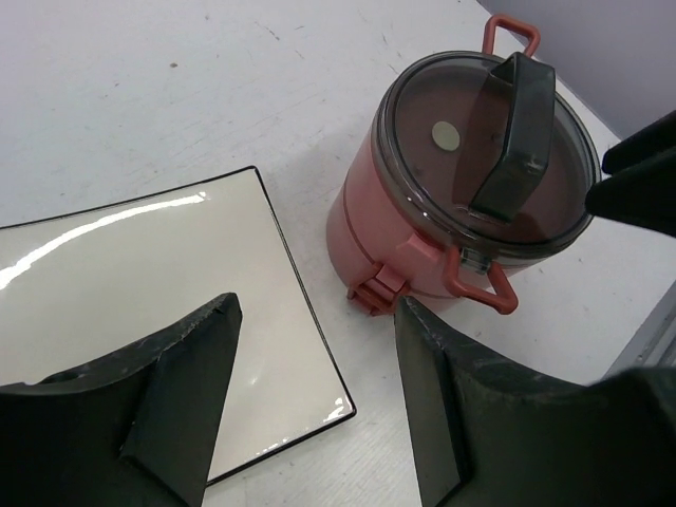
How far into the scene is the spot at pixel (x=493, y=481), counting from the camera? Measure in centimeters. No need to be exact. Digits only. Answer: 7
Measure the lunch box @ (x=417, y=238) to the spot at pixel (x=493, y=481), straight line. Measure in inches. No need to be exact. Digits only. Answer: 7
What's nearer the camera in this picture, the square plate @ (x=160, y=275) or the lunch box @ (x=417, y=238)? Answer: lunch box
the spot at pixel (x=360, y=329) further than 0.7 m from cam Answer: No
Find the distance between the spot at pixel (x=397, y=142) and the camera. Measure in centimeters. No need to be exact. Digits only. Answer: 23
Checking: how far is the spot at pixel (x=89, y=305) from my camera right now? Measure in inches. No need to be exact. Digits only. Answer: 12
